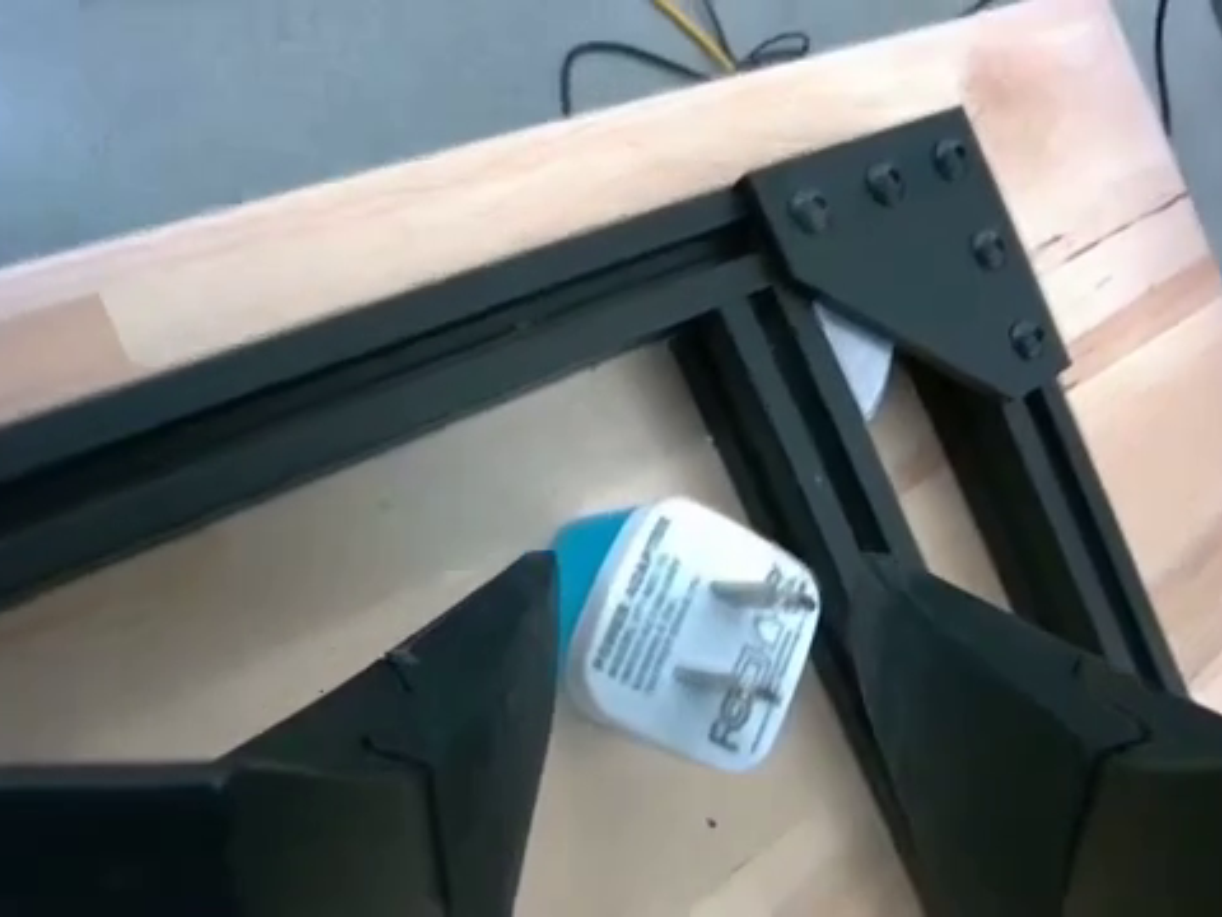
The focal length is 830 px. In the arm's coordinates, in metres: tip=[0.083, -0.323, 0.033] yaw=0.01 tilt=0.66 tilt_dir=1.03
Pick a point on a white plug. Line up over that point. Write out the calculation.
White plug: pixel (681, 640)
Going straight down, the gripper lands at: (726, 594)
Offset right in the picture: about -0.006 m
Offset up in the picture: about -0.006 m
Picture right, in the arm's axes = (cos(yaw), sin(yaw)) = (cos(0.01), sin(0.01)) = (1.000, 0.010)
Picture up, in the arm's axes = (-sin(yaw), cos(yaw)) = (-0.010, 1.000)
Move = offset right * picture right + offset up * picture up = -0.006 * (1.000, 0.010) + (-0.006) * (-0.010, 1.000) = (-0.006, -0.006) m
Target = tip + move = (0.083, -0.323) + (-0.006, -0.006) = (0.077, -0.329) m
Length of the move = sqrt((-0.006)^2 + (-0.006)^2) = 0.008 m
Lined up before moving (within 0.02 m)? 0.008 < 0.02, so yes
